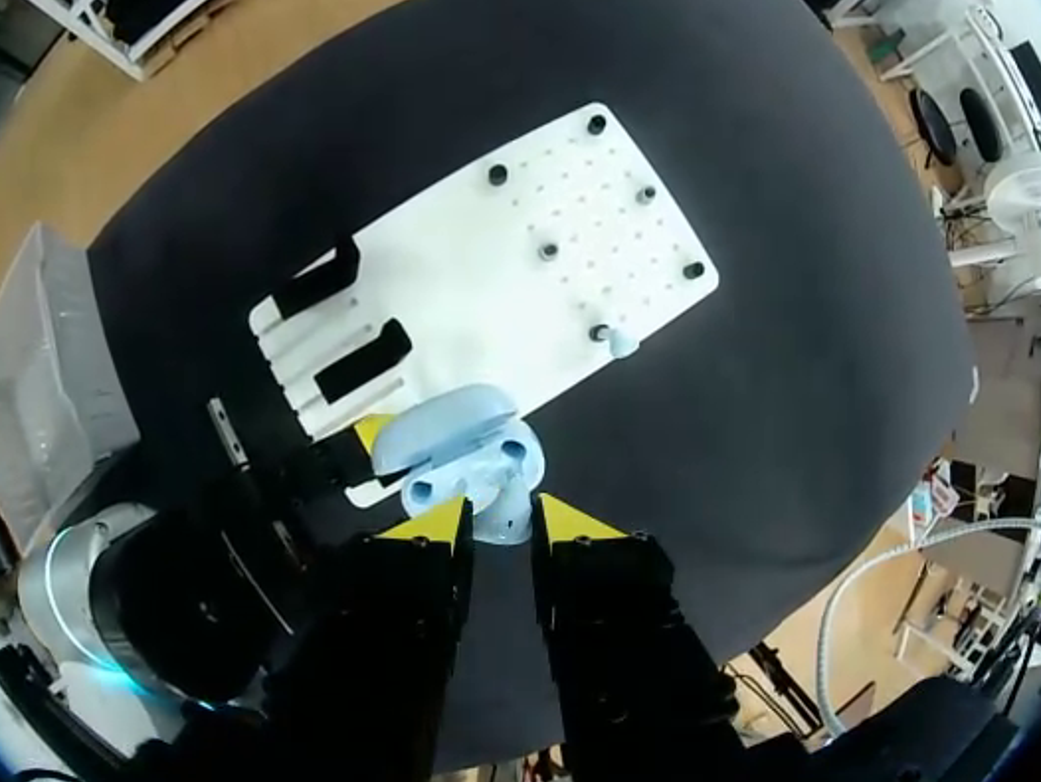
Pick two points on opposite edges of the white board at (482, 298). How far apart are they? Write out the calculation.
True size ~ 15.9 cm
Endpoints: (424, 190), (540, 404)
Size in the image = sqrt((540 - 424)**2 + (404 - 190)**2) = 243 px
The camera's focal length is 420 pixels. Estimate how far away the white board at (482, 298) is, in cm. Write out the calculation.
Distance from the camera = focal length * true size / size in the image = 420 * 15.9 / 243 = 27.5 cm
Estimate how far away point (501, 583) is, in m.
0.267
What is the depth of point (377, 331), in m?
0.257
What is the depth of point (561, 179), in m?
0.263
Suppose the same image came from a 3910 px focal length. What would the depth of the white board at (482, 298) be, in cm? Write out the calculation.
Distance from the camera = focal length * true size / size in the image = 3910 * 15.9 / 243 = 255.8 cm
